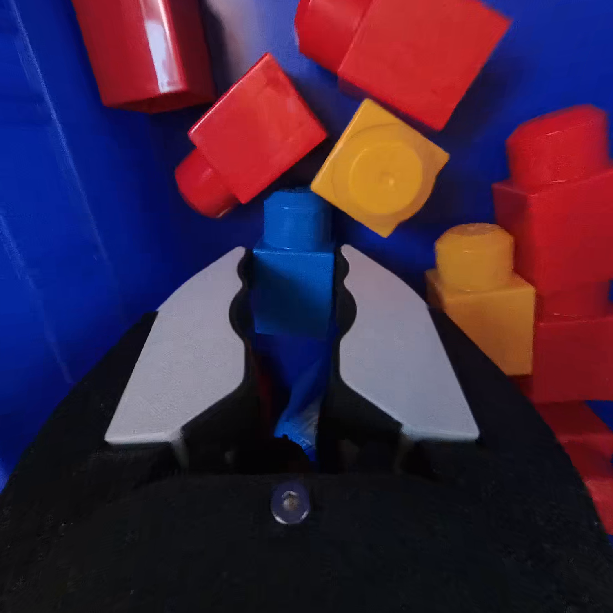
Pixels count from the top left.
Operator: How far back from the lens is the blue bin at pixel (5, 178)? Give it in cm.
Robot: 7.9
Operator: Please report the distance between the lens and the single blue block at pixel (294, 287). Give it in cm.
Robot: 12.7
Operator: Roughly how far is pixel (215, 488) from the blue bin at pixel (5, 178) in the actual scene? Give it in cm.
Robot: 9.3
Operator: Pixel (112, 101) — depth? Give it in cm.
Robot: 10.2
